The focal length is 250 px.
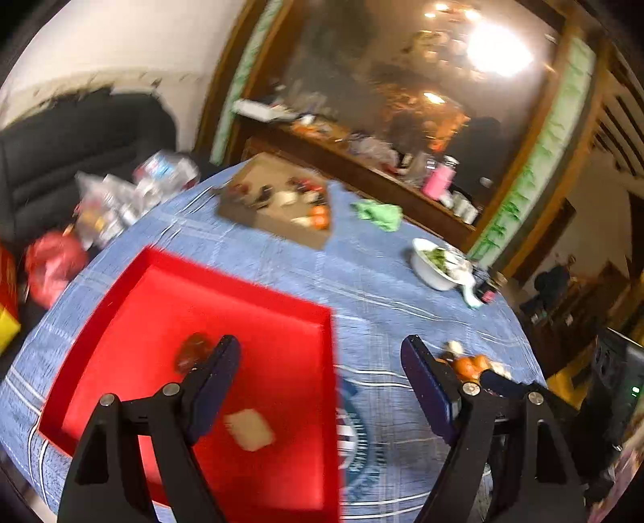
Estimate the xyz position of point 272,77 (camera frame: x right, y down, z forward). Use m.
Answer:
(-0.249, -0.991, 0.960)

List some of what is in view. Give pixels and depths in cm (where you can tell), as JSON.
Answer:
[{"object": "red tray", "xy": [169, 282], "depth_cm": 24.8}, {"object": "dark red fruit", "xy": [193, 352], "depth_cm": 18.4}, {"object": "black sofa", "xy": [68, 157]}, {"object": "green cloth", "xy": [378, 215], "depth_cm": 64.5}]

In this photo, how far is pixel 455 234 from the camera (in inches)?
35.94

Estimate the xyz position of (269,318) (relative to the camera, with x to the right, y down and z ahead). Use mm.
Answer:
(-60, 55, 279)

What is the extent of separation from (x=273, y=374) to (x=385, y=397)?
0.130 metres

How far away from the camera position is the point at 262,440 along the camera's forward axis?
15.1 cm

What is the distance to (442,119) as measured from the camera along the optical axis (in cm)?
83.6

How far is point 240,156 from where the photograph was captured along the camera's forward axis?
1099 mm

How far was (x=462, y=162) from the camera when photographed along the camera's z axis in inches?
35.29

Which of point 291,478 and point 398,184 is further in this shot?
point 398,184

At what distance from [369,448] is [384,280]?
0.303m

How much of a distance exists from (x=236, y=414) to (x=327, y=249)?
1.101ft

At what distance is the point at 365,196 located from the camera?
0.939m

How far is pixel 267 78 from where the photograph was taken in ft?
3.087

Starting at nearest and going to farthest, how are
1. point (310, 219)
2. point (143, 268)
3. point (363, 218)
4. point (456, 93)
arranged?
point (143, 268) < point (310, 219) < point (363, 218) < point (456, 93)

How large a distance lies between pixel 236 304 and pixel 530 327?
333.3 cm

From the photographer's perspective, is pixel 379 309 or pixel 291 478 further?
pixel 379 309

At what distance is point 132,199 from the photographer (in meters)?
0.609
